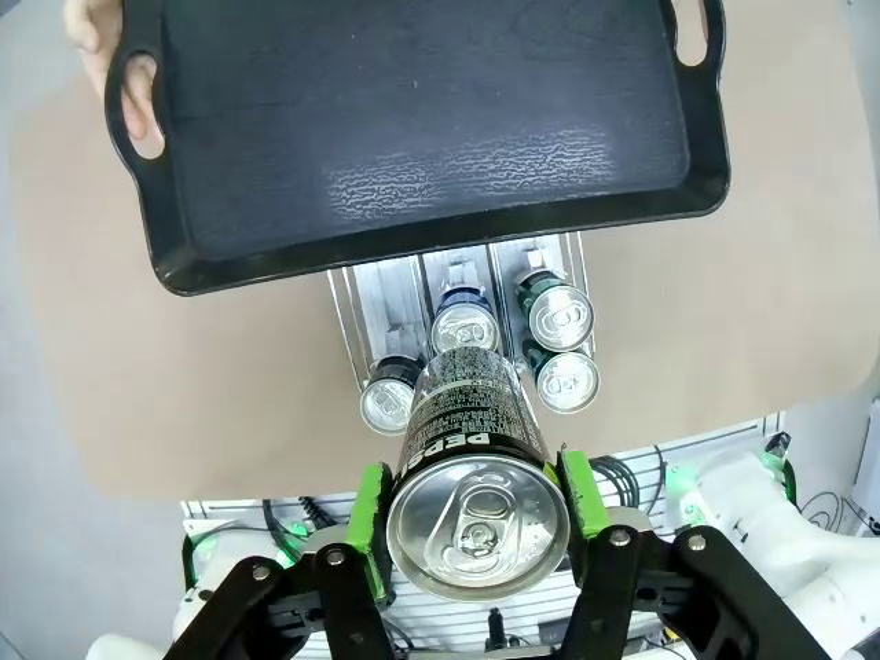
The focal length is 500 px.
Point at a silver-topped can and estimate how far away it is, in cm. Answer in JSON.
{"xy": [567, 377], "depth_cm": 38.4}
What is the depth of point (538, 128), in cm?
29.4
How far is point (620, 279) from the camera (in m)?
0.504
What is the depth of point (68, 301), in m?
0.540
